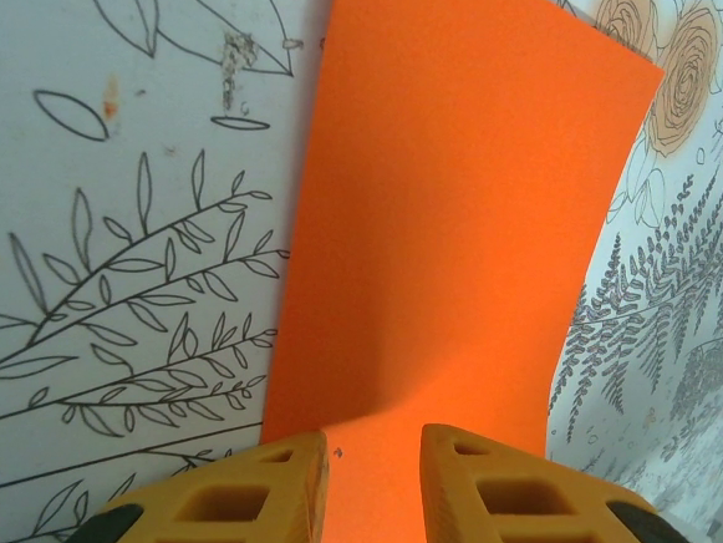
### Quick sanity check: the spot at (708, 478) more than 22 centimetres out from the camera?
yes

### How far is the spot at (458, 178) from the spot at (477, 234)?
~1.4 centimetres

### How far from the spot at (708, 478) is the spot at (112, 508)?
~48.2 centimetres

### How far does the spot at (424, 421) sit from the spot at (520, 160)?
~6.1 centimetres

### Is it the case that the spot at (458, 178) is closer to the camera than the spot at (171, 370)?
no

### what depth is the spot at (520, 160) at
~10.0 centimetres

### What distance separates the spot at (424, 421) from the camera?
~11.1 centimetres

